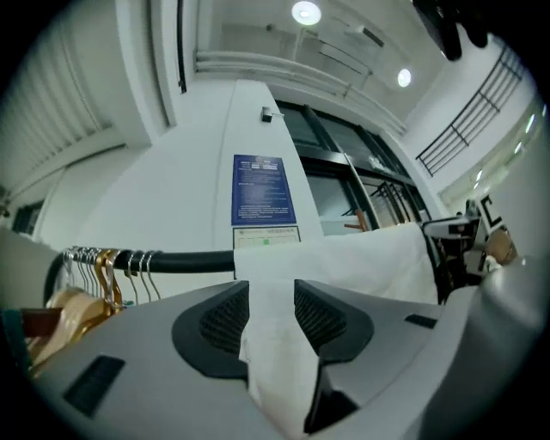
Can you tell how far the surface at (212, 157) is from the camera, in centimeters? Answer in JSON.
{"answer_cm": 68.3}

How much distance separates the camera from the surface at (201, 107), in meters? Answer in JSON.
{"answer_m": 0.946}

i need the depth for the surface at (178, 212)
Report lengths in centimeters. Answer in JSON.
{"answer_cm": 50.8}

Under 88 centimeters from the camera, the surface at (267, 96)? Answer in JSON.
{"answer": false}

